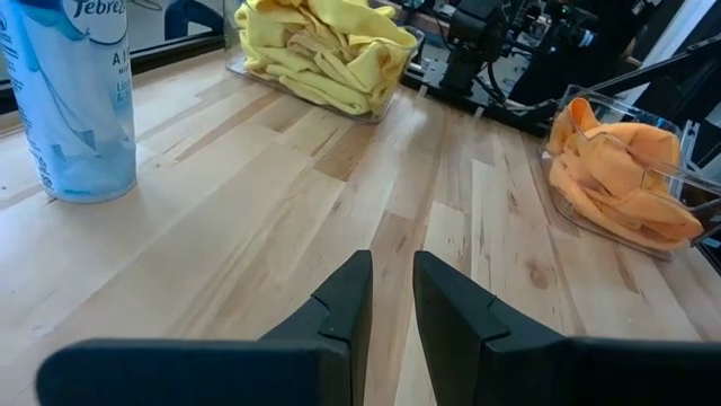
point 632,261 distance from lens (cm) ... 40
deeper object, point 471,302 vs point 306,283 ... point 306,283
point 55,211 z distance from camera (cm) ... 24
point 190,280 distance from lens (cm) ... 23
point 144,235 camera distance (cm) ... 24
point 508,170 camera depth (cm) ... 50
